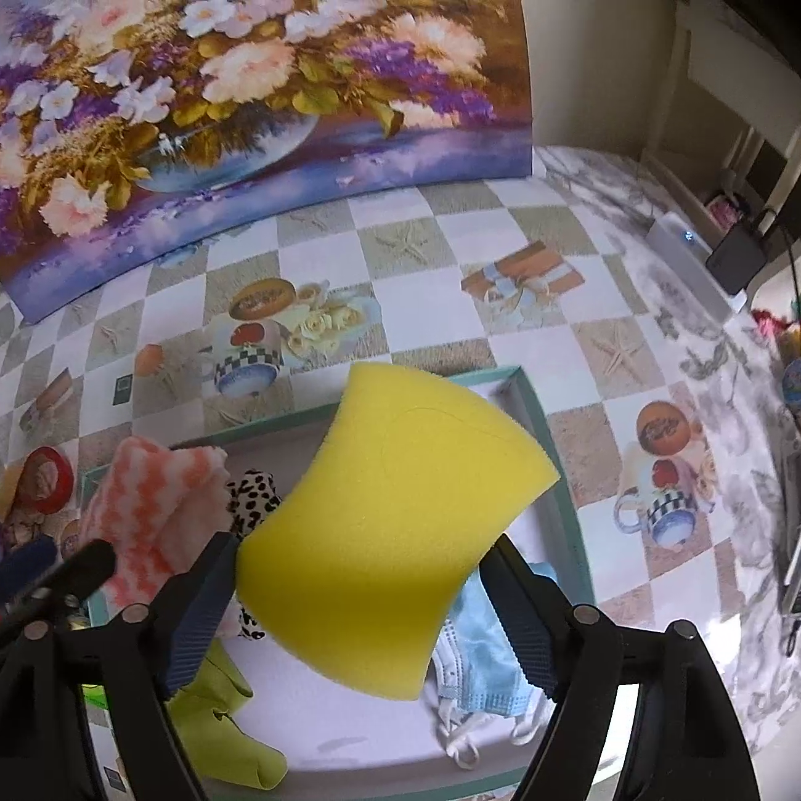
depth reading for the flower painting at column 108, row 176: 0.23 m
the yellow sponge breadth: 0.06 m
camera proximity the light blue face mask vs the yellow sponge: the yellow sponge
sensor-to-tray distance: 0.17 m
